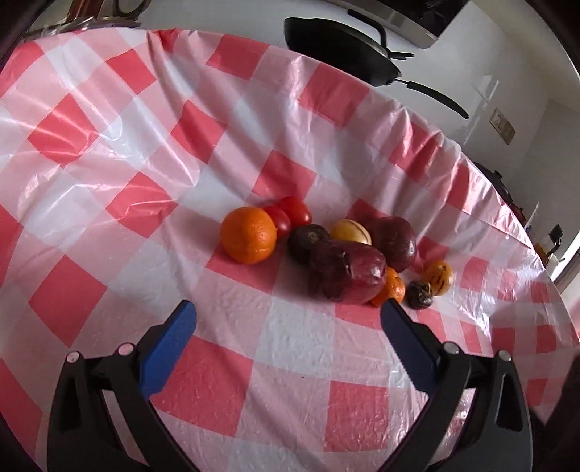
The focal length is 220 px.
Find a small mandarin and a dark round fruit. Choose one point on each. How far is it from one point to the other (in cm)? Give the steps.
Small mandarin: pixel (393, 288), depth ≈ 19.2 cm
Dark round fruit: pixel (307, 241), depth ≈ 20.4 cm
Offset in the image plane ≈ 9.3 cm
Depth offset = 20.4 - 19.2 = 1.2 cm
Straight-line distance = sqrt(offset in the image plane^2 + depth offset^2) = sqrt(9.3^2 + 1.2^2) = 9.4 cm
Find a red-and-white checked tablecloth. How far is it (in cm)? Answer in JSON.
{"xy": [297, 349], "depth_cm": 14.6}
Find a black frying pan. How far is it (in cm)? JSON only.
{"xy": [340, 50], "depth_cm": 32.5}
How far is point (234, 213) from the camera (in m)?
0.170
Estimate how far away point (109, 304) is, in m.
0.109
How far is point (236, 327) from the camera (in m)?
0.141
